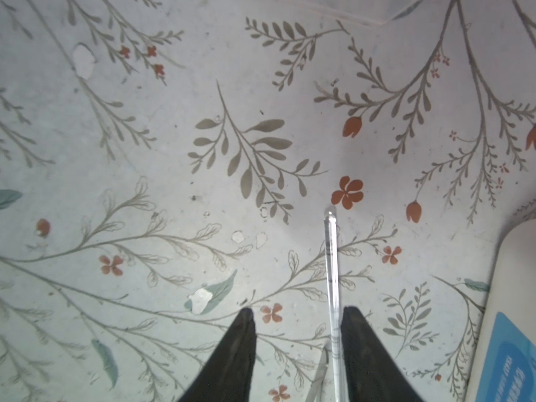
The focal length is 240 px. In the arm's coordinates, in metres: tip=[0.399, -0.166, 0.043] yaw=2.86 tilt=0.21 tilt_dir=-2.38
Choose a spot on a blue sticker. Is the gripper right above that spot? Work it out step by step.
Blue sticker: at (520, 377)
Spot straight below the gripper: (291, 258)
Offset right in the picture ≈ 0.114 m
Offset up in the picture ≈ -0.049 m
Picture right, in the arm's axes = (cos(yaw), sin(yaw)) = (cos(2.86), sin(2.86)) = (-0.961, 0.278)
Picture up, in the arm's axes = (-sin(yaw), cos(yaw)) = (-0.278, -0.961)
Move = offset right × picture right + offset up × picture up = 0.114 × (-0.961, 0.278) + (-0.049) × (-0.278, -0.961) = (-0.096, 0.079) m
Target = tip + move = (0.399, -0.166) + (-0.096, 0.079) = (0.303, -0.087) m
Distance to move = √((-0.096)² + 0.079²) = 0.124 m
Lined up (within 0.02 m)? 0.124 ≥ 0.02, so no
